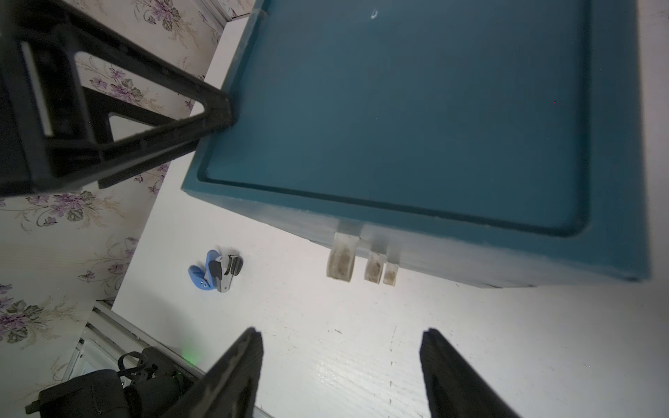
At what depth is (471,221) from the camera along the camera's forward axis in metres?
0.075

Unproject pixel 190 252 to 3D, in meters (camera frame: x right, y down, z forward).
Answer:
(-0.265, 0.075, 0.431)

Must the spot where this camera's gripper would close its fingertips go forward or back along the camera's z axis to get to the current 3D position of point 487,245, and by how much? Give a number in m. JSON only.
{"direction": "back", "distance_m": 0.026}

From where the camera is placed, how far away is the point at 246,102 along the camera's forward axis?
0.139 m

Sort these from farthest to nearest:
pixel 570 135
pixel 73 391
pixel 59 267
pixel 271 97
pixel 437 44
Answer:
pixel 59 267 → pixel 73 391 → pixel 271 97 → pixel 437 44 → pixel 570 135

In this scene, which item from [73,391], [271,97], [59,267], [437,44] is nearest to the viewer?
[437,44]

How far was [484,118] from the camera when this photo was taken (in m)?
0.083

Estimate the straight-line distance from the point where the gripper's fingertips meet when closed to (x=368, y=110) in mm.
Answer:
92

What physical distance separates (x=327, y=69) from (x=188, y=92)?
0.237 ft

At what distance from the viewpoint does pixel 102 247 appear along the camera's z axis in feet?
1.646

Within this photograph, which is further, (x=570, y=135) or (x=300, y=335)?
(x=300, y=335)

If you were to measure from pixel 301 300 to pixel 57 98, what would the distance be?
0.287m

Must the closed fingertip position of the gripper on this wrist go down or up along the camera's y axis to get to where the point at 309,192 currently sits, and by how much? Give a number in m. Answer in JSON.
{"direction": "up", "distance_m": 0.057}

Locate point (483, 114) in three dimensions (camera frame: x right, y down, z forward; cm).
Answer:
(5.3, -3.1, 8.3)

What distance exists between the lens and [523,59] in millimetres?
83

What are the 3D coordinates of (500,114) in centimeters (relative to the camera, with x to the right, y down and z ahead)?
(5.7, -3.0, 8.1)

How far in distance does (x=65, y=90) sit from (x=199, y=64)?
2.252ft

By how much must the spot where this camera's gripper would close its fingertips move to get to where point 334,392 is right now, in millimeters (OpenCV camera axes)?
(-1, 150, 179)

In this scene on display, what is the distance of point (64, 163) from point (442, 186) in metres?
0.141

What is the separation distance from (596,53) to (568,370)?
261mm

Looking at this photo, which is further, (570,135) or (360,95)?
(360,95)

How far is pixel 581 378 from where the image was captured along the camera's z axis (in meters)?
0.205

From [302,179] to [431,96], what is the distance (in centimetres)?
6.2

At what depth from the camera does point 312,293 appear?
31.8 cm

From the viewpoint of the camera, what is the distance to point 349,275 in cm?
12.0

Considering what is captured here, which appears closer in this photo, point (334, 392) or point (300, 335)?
point (334, 392)

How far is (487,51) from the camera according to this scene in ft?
0.294
